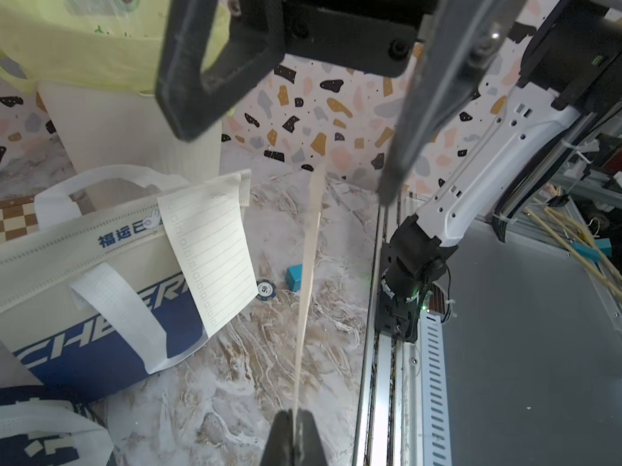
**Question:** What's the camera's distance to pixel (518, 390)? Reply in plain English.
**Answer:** Seen from the camera, pixel (518, 390) lies at a depth of 49.0 cm.

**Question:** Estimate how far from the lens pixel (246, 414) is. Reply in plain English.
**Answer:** The depth of pixel (246, 414) is 37.4 cm.

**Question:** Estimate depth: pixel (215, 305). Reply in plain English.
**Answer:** The distance from the camera to pixel (215, 305) is 27.0 cm.

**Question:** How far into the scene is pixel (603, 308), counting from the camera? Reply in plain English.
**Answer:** From where the picture was taken, pixel (603, 308) is about 66.9 cm away.

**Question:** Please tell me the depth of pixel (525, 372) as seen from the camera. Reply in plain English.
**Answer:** The distance from the camera to pixel (525, 372) is 51.6 cm.

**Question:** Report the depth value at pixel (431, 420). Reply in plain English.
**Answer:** Pixel (431, 420) has a depth from the camera of 42.5 cm.

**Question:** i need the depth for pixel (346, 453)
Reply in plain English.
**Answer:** The distance from the camera to pixel (346, 453) is 37.3 cm.

